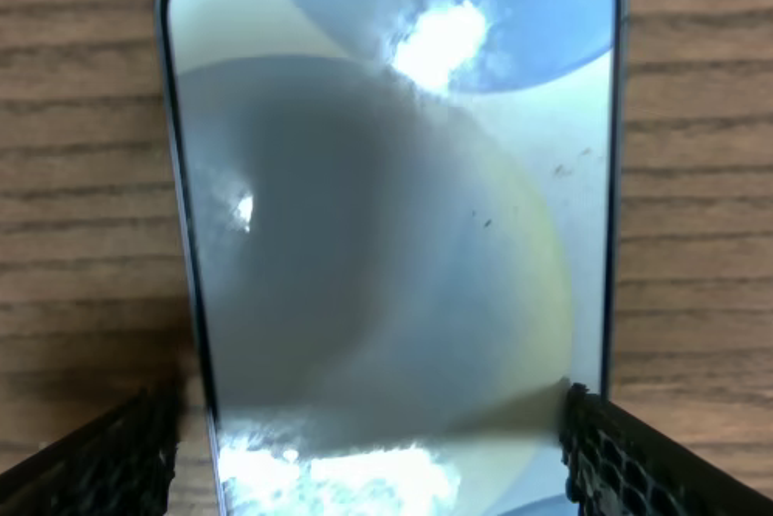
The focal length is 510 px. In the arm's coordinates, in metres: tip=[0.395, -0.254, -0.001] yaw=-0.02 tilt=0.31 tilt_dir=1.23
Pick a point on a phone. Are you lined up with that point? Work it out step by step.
Phone: pixel (395, 87)
Spot straight below the gripper: (369, 416)
Offset right in the picture ≈ 0.004 m
Offset up in the picture ≈ 0.060 m
Picture right, in the arm's axes = (cos(yaw), sin(yaw)) = (cos(-0.02), sin(-0.02)) = (1.000, -0.020)
Picture up, in the arm's axes = (-sin(yaw), cos(yaw)) = (0.020, 1.000)
Move = offset right · picture right + offset up · picture up = 0.004 · (1.000, -0.020) + 0.060 · (0.020, 1.000) = (0.005, 0.060) m
Target = tip + move = (0.395, -0.254) + (0.005, 0.060) = (0.400, -0.194) m
Length of the move = √(0.005² + 0.060²) = 0.060 m
Lined up (within 0.02 m)? 0.060 ≥ 0.02, so no
